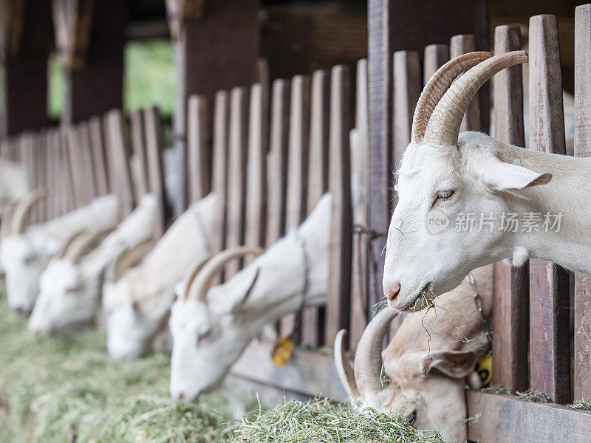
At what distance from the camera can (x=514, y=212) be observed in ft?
7.45

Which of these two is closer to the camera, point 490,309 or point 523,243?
point 523,243

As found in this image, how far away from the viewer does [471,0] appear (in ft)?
11.6

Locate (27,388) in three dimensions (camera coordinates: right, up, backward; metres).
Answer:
(-1.79, -1.12, -4.77)

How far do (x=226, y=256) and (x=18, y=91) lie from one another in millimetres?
8212

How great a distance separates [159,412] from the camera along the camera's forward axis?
3475mm

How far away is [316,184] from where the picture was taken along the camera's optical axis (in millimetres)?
4387

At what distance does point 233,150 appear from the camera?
17.0ft

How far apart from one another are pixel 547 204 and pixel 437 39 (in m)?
1.52

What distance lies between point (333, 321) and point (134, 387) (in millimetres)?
1456

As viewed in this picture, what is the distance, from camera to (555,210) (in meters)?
2.25

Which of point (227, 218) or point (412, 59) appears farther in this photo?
point (227, 218)

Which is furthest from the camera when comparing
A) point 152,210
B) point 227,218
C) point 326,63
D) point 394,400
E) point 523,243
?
point 326,63

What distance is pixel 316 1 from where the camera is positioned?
10203 millimetres

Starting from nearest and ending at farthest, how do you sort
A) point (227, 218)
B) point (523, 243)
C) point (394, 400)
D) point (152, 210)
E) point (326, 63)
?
point (523, 243) < point (394, 400) < point (227, 218) < point (152, 210) < point (326, 63)

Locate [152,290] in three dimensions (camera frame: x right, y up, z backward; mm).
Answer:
(-1017, -491, -5070)

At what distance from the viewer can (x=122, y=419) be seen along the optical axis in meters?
3.57

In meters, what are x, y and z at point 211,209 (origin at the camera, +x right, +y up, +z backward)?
(-0.63, 0.09, -5.38)

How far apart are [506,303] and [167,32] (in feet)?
33.6

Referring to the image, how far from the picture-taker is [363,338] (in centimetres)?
280

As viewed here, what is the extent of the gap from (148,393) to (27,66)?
8.32 metres

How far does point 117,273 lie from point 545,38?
3.78 meters

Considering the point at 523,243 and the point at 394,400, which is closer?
the point at 523,243
